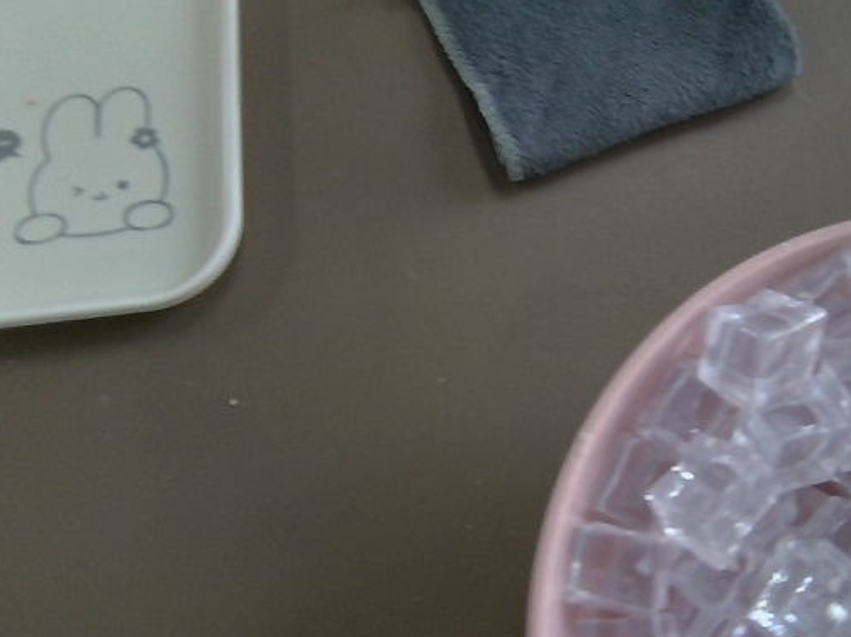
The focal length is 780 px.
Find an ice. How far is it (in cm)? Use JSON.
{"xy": [760, 354], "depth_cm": 20.0}
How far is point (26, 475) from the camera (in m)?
0.281
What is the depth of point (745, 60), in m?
0.302
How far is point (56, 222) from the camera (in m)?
0.301
